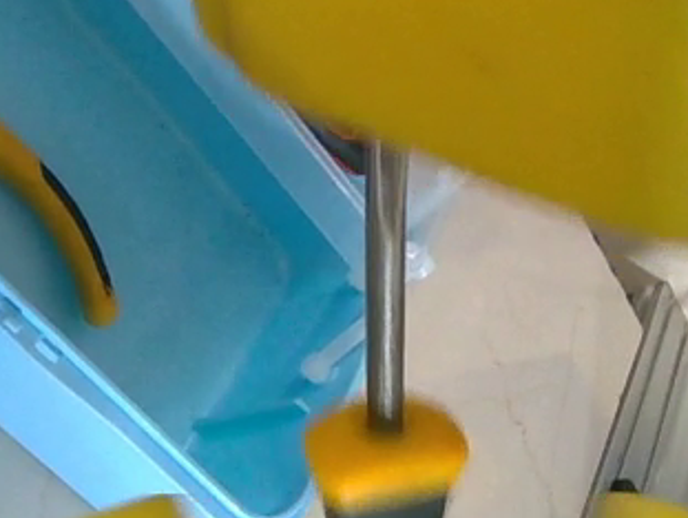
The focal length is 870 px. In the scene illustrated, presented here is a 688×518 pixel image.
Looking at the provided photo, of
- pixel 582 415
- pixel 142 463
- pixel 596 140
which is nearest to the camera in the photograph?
pixel 596 140

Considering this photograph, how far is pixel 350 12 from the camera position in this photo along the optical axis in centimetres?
6.1

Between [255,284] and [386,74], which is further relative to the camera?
[255,284]

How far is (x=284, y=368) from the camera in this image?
32.6 centimetres

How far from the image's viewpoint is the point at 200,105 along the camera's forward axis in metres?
0.34

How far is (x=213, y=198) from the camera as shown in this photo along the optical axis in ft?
1.19

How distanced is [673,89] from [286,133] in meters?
0.23

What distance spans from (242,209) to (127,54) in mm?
79

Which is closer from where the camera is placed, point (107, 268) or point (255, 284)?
point (107, 268)

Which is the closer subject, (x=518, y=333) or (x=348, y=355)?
(x=348, y=355)

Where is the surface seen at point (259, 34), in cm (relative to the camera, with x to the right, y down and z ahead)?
(-0.6, -1.7, 6.6)

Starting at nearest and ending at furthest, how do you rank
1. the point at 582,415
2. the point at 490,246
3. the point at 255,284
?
the point at 255,284
the point at 490,246
the point at 582,415

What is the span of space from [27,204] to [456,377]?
249 millimetres

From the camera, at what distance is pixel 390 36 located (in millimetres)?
61

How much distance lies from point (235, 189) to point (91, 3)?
9.3cm

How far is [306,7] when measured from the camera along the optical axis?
0.205 ft

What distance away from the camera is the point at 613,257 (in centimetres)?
70.6

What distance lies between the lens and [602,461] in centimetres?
55.7

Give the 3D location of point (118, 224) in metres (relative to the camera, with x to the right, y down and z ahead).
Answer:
(-0.083, -0.013, 0.322)

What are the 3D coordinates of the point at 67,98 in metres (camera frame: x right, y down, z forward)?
(-0.101, -0.059, 0.320)

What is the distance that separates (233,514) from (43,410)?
0.06 m

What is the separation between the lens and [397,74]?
0.203 feet

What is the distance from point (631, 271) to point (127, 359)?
20.33 inches
